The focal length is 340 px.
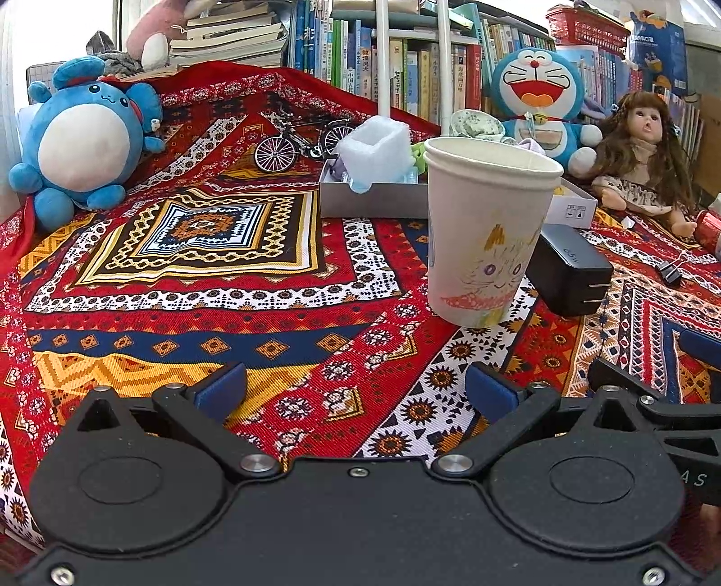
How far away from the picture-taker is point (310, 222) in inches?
12.01

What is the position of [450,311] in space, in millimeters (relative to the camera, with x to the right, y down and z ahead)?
(53, 15, 188)

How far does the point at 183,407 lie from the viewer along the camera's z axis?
0.256ft

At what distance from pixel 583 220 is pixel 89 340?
0.453 metres

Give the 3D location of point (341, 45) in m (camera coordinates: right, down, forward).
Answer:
(-0.029, -0.412, 0.474)

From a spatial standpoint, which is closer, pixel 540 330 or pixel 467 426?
pixel 467 426

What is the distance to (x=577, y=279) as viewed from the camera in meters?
0.178

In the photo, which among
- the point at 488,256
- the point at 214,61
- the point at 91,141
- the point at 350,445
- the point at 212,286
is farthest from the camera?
the point at 214,61

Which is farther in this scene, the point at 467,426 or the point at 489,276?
the point at 489,276

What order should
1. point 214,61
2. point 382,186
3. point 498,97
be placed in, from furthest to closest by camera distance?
point 498,97
point 214,61
point 382,186

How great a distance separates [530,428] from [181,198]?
1.279ft

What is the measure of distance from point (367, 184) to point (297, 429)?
224mm

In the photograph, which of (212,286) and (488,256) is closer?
(488,256)

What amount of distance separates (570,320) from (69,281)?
402 millimetres

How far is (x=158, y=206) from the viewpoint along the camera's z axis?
32.0cm

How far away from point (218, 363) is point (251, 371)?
0.063ft

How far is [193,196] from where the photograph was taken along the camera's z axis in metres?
0.357

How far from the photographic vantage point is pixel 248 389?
0.147 metres

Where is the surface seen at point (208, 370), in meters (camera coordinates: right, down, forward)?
(-0.076, 0.043, 0.155)

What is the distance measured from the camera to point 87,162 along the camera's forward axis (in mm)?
327

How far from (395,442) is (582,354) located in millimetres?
123

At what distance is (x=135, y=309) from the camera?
0.628ft

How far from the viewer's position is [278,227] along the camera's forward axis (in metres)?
0.292
